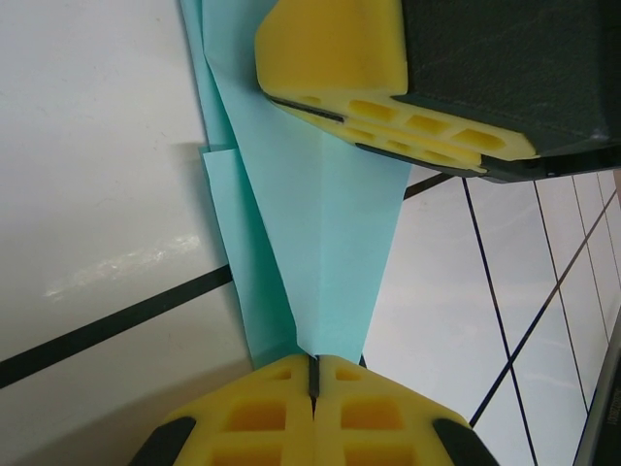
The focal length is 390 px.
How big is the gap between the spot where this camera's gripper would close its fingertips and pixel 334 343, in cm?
1.6

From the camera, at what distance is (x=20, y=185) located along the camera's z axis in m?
0.065

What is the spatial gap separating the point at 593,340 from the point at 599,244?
0.103 metres

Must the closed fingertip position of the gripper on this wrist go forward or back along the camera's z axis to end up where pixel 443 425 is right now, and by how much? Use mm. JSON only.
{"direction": "back", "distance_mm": 32}

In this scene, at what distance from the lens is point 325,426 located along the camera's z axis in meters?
0.062

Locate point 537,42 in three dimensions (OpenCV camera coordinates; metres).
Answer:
(0.037, -0.031, 0.062)

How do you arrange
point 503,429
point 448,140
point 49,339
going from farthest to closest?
point 503,429
point 448,140
point 49,339

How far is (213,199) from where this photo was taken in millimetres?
89

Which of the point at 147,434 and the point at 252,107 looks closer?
the point at 147,434

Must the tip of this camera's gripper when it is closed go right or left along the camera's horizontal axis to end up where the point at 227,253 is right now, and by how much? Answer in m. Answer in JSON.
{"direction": "left", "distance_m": 0.020}

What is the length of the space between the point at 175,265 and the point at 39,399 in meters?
0.032

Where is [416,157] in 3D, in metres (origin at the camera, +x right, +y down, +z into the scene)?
(0.033, -0.024, 0.117)

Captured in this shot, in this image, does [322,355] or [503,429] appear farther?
[503,429]

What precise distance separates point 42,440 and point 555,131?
0.100m

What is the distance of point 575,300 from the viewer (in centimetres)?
28.2

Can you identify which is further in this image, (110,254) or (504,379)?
(504,379)

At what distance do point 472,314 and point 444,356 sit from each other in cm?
3.0

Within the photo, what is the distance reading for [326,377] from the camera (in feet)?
0.258

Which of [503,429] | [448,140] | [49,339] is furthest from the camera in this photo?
[503,429]

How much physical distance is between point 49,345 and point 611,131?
0.102m

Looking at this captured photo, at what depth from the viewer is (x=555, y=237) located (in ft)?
0.875

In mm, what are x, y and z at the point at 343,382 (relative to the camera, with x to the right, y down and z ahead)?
(7, 29, 77)

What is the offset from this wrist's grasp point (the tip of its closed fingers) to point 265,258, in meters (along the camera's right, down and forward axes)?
(-0.012, -0.028, 0.003)

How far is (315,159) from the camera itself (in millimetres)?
110

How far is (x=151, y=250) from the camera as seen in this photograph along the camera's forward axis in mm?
79

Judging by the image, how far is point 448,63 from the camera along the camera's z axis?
0.063m

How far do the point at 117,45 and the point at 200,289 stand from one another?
0.177 feet
